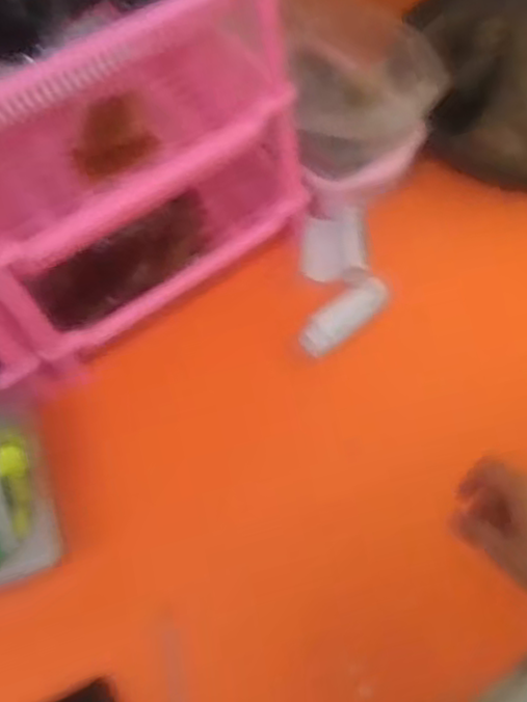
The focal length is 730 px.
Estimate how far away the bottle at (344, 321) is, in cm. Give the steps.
Edges: (305, 351), (383, 281)
Real size ≈ 10.4 cm
Apparent size = √((383 - 305)² + (351 - 281)²) = 105 px
Depth = focal length · real size / apparent size = 730 · 10.4 / 105 = 72.3 cm
